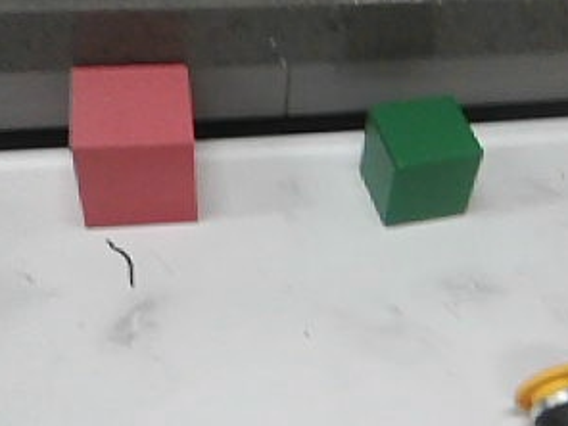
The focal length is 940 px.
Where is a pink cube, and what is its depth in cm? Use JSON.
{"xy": [133, 119], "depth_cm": 46.5}
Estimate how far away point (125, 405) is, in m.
0.435
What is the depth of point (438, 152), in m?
0.483
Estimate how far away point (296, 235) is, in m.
0.506
